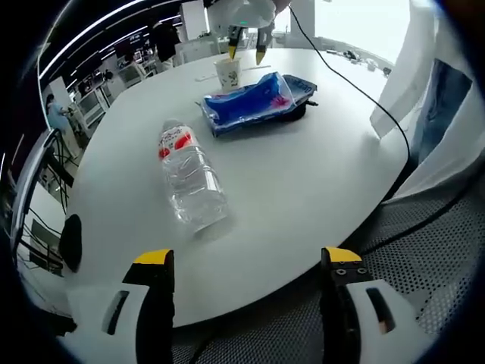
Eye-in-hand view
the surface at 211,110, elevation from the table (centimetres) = 3.5
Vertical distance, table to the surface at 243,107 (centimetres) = 3.3
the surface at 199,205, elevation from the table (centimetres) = 3.2
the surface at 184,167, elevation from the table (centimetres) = 5.0
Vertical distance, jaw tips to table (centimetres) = 2.4
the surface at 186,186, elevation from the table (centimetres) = 4.3
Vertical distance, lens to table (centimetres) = 15.3
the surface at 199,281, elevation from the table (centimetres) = 0.0
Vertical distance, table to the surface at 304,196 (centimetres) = 0.0
